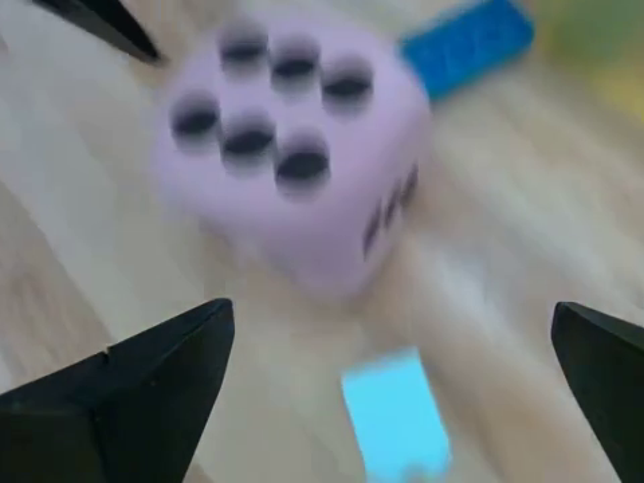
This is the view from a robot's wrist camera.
To face the pink die head-on, the hand should translate 30mm left and 44mm up.
In the wrist camera image, pointing straight at the small pale blue block @ column 400, row 431 requires the gripper to move down.
Relative to the jaws, the side-to-side position of the small pale blue block @ column 400, row 431 is 6mm right.
The axial distance from the jaws to the pink die is 49mm.
Projected onto the approach axis, the distance from the fingertips to the small pale blue block @ column 400, row 431 comes to 32mm.
